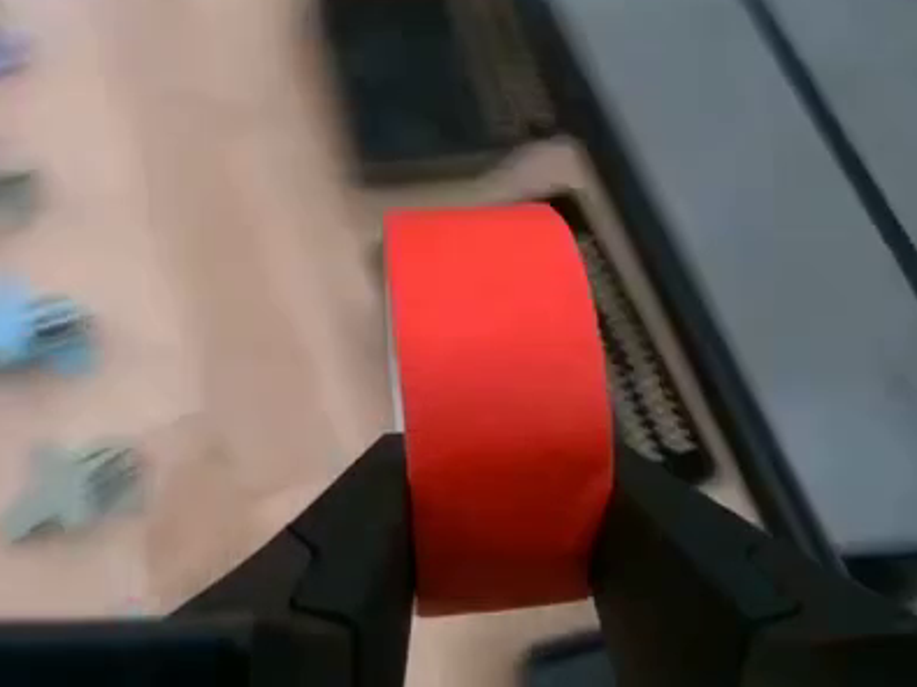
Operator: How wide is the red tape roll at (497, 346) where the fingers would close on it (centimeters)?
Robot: I'd say 2.4 cm.
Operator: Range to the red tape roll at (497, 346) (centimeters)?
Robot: Its depth is about 9.0 cm.
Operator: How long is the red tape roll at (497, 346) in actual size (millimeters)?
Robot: 53 mm.
